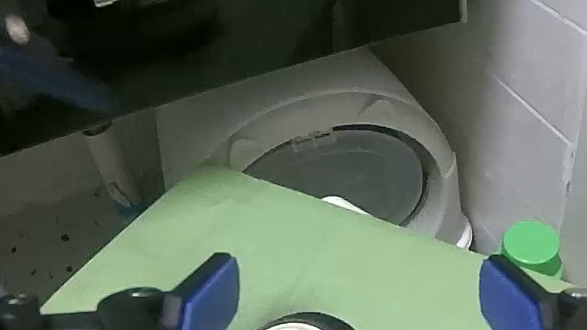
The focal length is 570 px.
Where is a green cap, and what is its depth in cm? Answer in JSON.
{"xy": [529, 244], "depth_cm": 44.0}
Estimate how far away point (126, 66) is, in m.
0.412
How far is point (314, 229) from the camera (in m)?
0.419
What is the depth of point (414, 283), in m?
0.368
